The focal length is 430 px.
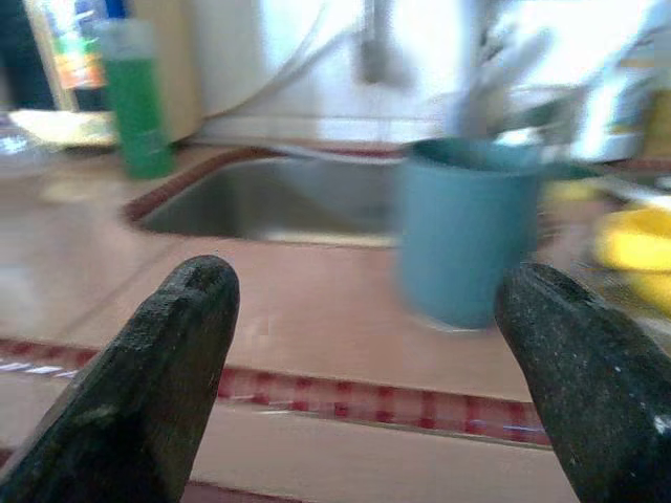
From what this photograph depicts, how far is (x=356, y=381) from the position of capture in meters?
0.21

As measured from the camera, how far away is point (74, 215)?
404mm

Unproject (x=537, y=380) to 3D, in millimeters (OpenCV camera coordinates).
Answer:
(40, 27, 84)

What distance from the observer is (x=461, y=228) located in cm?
19.9

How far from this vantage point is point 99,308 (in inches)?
10.35

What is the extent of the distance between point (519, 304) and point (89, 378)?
0.271 feet

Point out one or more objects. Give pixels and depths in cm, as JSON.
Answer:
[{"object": "cup", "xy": [467, 240], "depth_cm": 20.1}]

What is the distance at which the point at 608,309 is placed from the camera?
7.5 cm

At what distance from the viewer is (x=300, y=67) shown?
0.66 m

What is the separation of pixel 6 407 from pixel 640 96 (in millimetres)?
712

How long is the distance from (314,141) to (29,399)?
1.777 ft

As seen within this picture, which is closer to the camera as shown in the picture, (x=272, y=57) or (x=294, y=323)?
(x=294, y=323)

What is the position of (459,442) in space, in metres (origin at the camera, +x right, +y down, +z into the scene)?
(0.055, 0.087, 0.186)

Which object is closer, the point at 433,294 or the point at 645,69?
the point at 433,294

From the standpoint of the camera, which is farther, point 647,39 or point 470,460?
point 647,39

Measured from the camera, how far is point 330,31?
0.63 metres

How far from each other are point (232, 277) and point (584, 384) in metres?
0.07

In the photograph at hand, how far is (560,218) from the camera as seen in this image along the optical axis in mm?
387
